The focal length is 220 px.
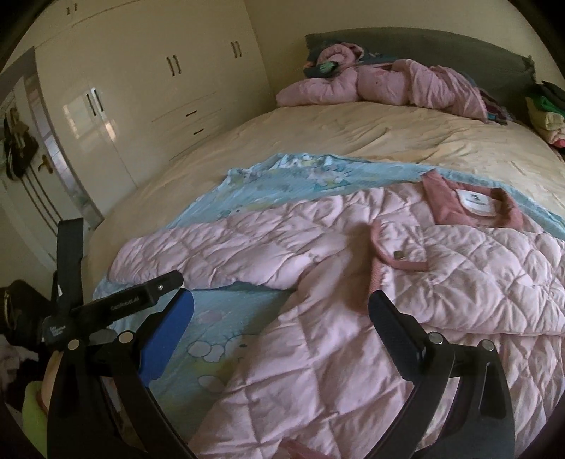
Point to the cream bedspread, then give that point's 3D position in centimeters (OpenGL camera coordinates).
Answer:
[353,141], at (23.8, 29.5, -64.0)

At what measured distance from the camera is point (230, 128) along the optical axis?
2.096 metres

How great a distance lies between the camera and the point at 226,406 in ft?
0.513

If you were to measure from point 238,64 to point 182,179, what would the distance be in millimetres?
1985

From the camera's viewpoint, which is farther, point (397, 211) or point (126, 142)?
point (126, 142)

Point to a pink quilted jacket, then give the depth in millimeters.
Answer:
[353, 300], 226 millimeters

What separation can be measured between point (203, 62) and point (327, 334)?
2349 mm

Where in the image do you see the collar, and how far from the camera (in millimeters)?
[445, 205], 278 millimeters

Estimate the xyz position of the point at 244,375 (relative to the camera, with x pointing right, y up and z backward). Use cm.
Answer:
(-3.6, -14.5, -18.1)

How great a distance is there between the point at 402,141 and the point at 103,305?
78.3 centimetres

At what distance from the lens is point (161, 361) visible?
2.75 inches

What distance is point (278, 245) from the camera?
0.983 feet

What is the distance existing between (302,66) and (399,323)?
254.0 centimetres

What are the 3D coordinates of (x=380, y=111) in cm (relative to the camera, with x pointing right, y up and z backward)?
(49.9, 60.1, -88.0)

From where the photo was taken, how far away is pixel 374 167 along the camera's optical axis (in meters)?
0.432

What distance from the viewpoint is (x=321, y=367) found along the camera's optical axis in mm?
178

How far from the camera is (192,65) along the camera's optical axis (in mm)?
1475

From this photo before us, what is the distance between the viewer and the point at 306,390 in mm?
161

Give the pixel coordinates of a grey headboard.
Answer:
[424,42]

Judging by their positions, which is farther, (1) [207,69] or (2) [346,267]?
(1) [207,69]

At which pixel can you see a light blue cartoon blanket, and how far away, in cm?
(247, 338), 24.4 cm

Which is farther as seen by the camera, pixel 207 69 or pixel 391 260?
pixel 207 69
